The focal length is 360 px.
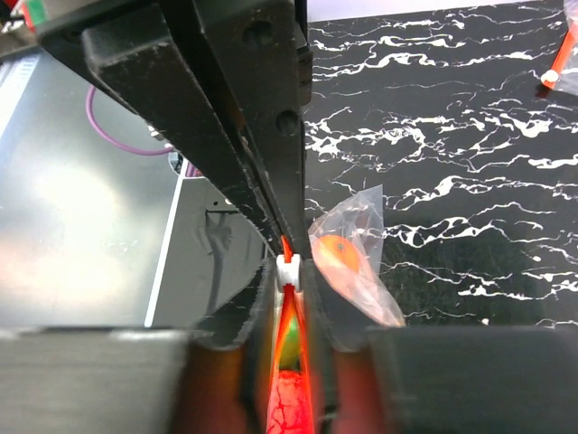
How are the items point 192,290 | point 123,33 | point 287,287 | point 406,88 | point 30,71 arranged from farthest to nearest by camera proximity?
point 30,71
point 406,88
point 192,290
point 287,287
point 123,33

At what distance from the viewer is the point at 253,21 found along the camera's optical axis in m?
0.08

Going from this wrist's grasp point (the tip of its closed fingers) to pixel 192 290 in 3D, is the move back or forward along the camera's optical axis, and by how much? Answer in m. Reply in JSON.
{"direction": "forward", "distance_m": 0.259}

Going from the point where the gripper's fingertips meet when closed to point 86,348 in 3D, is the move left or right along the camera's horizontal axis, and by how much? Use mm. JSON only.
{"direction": "left", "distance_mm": 17}

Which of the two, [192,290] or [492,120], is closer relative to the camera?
[192,290]

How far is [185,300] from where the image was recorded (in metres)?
0.40

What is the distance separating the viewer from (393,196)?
1.389 ft

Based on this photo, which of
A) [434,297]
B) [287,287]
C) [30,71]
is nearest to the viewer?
[287,287]

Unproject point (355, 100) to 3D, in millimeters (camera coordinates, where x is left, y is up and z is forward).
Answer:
(-88, 168, 494)

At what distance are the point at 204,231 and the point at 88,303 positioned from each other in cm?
16.3

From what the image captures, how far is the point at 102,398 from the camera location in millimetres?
30

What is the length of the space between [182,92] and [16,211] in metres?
0.55

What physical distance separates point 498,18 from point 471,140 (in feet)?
0.76

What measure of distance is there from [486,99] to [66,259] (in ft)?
1.93

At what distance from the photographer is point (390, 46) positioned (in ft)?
1.74

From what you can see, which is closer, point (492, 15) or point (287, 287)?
point (287, 287)

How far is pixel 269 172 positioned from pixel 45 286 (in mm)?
450

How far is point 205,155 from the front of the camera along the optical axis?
0.12 metres

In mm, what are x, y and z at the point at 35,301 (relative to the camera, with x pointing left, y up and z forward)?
(319, -100, 434)

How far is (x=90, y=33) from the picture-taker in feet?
0.26

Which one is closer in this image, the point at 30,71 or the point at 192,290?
the point at 192,290

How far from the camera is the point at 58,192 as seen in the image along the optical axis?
0.51 meters

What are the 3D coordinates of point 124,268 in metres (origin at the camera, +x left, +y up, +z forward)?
(0.209, -0.058, 0.436)

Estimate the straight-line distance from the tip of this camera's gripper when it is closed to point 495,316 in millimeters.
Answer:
298

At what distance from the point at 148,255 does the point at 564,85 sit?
0.57 metres

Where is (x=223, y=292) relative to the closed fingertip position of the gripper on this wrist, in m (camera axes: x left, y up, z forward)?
(0.077, -0.062, 0.253)

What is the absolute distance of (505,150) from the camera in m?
0.43
